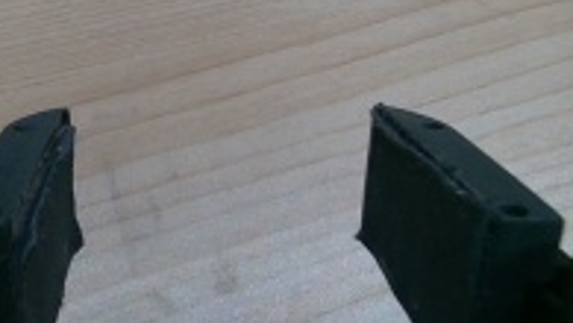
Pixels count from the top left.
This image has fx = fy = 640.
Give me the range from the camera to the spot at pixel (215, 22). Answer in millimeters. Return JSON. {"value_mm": 192}
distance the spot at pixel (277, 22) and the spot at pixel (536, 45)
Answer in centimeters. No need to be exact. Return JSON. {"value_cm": 8}
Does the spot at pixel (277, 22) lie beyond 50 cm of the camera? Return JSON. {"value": false}
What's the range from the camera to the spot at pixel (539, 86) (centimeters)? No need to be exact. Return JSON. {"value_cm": 20}
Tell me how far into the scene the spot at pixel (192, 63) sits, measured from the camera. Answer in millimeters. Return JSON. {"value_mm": 183}
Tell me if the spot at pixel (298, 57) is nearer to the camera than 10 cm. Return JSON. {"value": false}
